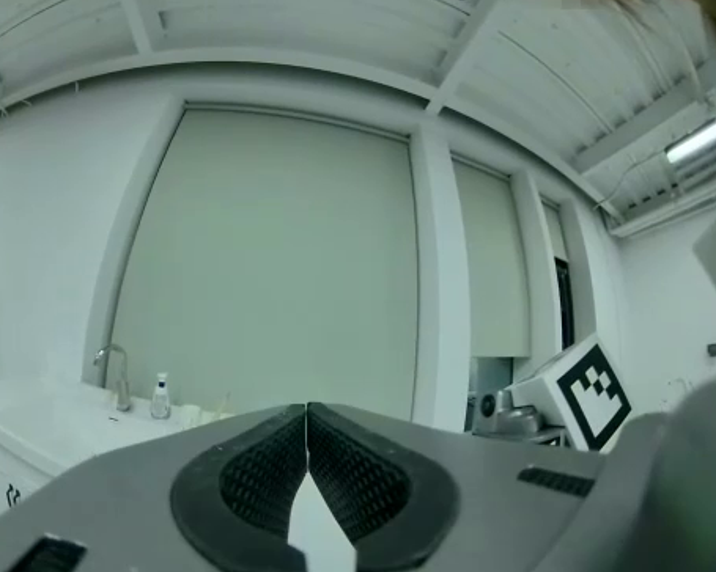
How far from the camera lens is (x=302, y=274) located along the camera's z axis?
1.063 metres

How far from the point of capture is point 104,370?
2.107 ft

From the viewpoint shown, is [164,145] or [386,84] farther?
[386,84]

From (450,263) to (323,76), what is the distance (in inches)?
52.86

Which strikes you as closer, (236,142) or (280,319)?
(280,319)

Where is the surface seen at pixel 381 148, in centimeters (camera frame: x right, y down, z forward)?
(17.3, -86.7, 141.5)

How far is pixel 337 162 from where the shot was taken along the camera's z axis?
4.189 feet

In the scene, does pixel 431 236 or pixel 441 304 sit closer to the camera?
pixel 441 304

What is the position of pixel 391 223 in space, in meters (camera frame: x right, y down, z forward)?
(0.183, -0.335, 1.289)

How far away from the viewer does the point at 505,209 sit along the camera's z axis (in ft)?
5.477

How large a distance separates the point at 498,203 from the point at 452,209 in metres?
0.683

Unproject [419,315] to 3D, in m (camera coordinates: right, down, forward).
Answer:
(0.312, 0.145, 1.208)

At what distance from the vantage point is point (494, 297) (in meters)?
1.421

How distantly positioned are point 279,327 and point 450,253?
0.892m

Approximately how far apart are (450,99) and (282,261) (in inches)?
57.38

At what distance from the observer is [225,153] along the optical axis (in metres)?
1.073

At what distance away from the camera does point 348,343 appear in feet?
3.488

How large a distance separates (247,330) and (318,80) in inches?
58.66

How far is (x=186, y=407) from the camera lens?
0.629 meters

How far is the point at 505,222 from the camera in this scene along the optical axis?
5.346 ft

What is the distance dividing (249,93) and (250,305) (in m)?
1.249
